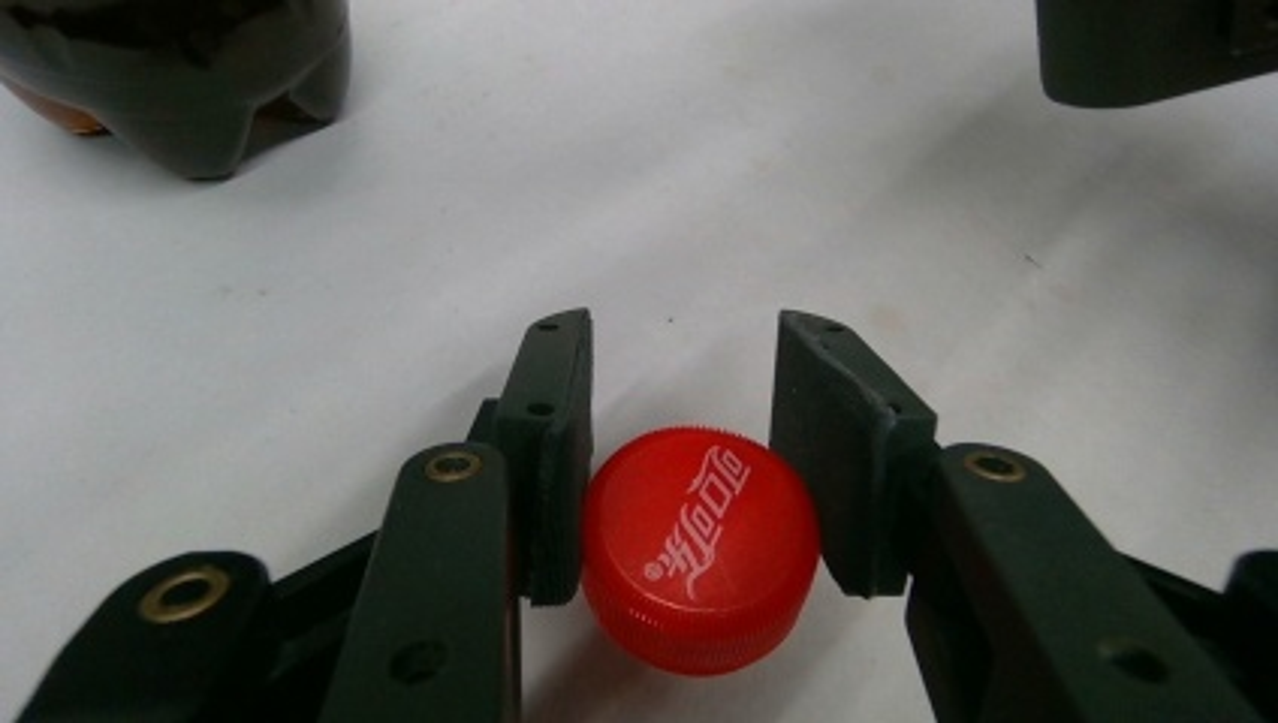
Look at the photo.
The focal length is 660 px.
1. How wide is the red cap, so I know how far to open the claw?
Around 2.9 centimeters.
